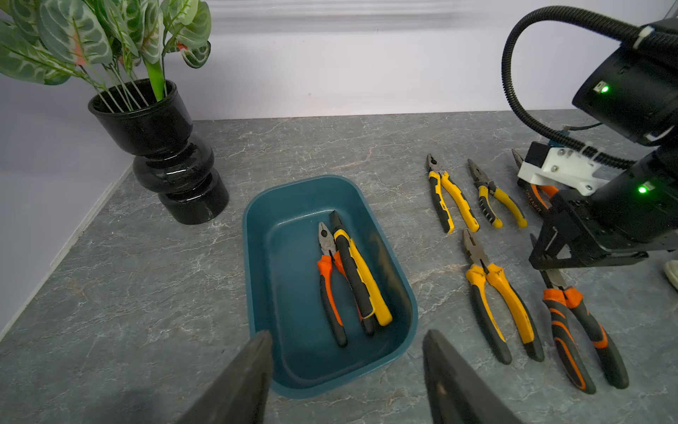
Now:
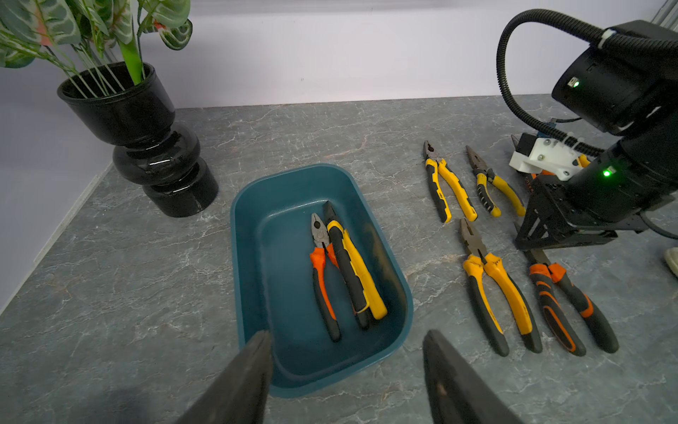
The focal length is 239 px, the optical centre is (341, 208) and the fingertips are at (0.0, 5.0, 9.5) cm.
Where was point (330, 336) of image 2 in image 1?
[336, 341]
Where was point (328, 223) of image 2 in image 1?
[335, 232]
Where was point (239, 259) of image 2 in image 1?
[251, 265]
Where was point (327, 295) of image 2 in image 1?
[334, 302]
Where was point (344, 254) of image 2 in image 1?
[351, 262]
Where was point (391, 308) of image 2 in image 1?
[396, 315]
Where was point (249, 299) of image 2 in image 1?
[259, 305]
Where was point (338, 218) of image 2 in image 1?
[345, 227]
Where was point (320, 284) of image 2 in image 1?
[327, 290]
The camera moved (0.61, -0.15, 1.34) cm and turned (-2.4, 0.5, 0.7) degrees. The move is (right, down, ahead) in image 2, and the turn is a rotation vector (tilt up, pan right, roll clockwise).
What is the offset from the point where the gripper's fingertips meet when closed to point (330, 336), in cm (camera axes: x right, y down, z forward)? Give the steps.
Same point in image 1: (336, 341)
Lens distortion: small
Without the rotation = (336, 341) rotated by (2.4, -0.5, -0.7) degrees = (336, 328)
Shift in y = 328 - 336 = -8 px, too small to triangulate
Depth ≈ 26.5 cm
Right of the camera ≈ -1.3 cm
Down from the camera ≈ 13.3 cm
From the fingertips = (right, down, depth) - fingertips = (-1.3, 13.3, 26.5) - (0.0, 5.0, 9.5) = (-1.3, 8.3, 17.0) cm
Between the fingers? no
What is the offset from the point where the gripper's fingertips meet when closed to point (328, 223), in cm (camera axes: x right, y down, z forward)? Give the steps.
Same point in image 1: (335, 232)
Lens distortion: small
Without the rotation = (335, 232) rotated by (2.4, -0.5, -0.7) degrees = (333, 222)
Shift in x = 333 - 328 = 5 px, too small to triangulate
Depth ≈ 33.2 cm
Right of the camera = (x - centre x) · depth / focal length = (328 - 341) · 33.2 / 239 = -1.8 cm
Down from the camera = (y - centre y) · depth / focal length = (223 - 208) · 33.2 / 239 = 2.1 cm
From the fingertips = (right, down, depth) - fingertips = (-1.8, 2.1, 33.2) - (0.0, 5.0, 9.5) = (-1.8, -2.9, 23.7) cm
Between the fingers? no
